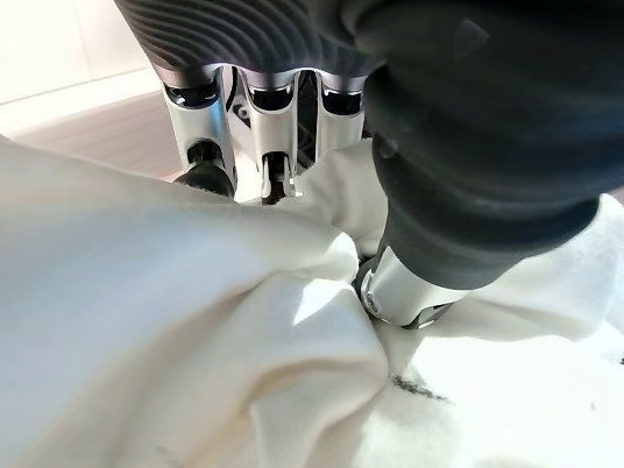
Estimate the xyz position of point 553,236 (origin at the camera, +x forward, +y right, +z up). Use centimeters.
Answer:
(6.5, 4.1, -0.1)

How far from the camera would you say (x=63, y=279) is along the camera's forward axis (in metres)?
0.087

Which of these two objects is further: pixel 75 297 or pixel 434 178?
pixel 75 297

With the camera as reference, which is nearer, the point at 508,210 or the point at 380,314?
the point at 508,210

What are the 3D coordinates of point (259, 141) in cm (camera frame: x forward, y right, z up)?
(15.4, -2.2, 3.8)

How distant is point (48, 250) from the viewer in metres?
0.087

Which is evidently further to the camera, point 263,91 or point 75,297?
point 263,91

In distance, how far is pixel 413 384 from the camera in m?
0.081

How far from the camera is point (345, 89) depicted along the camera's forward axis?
12.0 cm

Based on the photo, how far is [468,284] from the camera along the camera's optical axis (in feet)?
0.250

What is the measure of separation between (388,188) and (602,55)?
0.035 meters

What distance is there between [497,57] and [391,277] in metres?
0.046

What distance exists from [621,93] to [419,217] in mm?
31

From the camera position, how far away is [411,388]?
8.1 cm

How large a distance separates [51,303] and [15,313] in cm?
1.0

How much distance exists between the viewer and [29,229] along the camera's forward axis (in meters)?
0.086

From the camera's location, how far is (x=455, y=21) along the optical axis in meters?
0.051
